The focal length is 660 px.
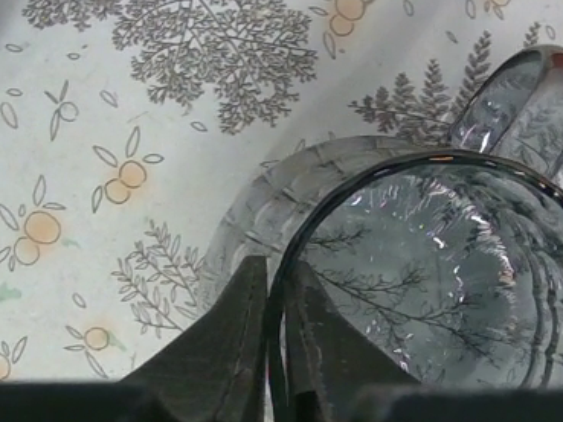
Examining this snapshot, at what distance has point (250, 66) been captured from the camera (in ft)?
0.751

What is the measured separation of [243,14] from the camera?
0.228 meters

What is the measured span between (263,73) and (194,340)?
14.8cm

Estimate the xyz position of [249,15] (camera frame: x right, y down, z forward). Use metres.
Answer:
(-0.011, -0.068, 0.228)

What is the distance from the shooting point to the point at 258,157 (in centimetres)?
23.0

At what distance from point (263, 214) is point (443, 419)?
18.5cm

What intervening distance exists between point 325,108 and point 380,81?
0.021 metres

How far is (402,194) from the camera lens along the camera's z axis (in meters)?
0.221

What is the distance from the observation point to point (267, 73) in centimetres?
22.9

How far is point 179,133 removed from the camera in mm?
229

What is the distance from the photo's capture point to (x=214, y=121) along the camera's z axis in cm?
22.9

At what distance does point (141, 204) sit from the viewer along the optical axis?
0.754 ft

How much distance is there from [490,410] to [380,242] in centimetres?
19.3

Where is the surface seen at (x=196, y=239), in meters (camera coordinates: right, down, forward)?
(-0.030, 0.010, 0.230)

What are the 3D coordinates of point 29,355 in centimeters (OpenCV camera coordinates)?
(-8.8, 5.1, 23.1)

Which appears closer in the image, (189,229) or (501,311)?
(501,311)

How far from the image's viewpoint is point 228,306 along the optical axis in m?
0.112

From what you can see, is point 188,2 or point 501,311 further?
point 188,2

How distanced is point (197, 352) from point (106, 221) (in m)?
0.148

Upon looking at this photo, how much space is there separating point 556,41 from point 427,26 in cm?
4.5
